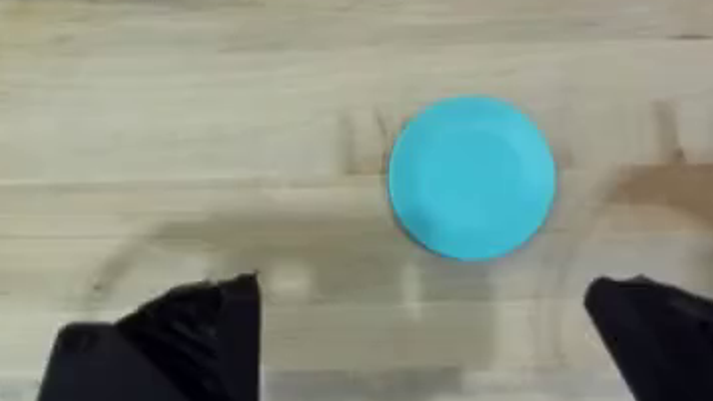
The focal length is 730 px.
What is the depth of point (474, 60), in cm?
51.6
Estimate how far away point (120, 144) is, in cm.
51.8
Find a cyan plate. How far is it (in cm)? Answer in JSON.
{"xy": [472, 176], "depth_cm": 50.6}
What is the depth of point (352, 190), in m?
0.513
